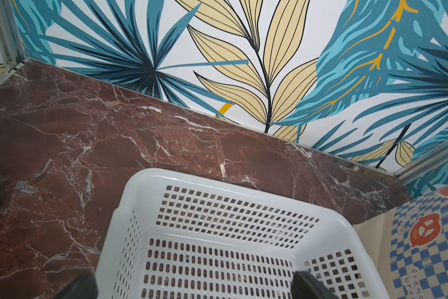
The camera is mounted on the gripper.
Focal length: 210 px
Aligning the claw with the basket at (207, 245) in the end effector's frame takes 0.9 in to the right and 6.9 in down.
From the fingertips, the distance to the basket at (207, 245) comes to 9.9 in.
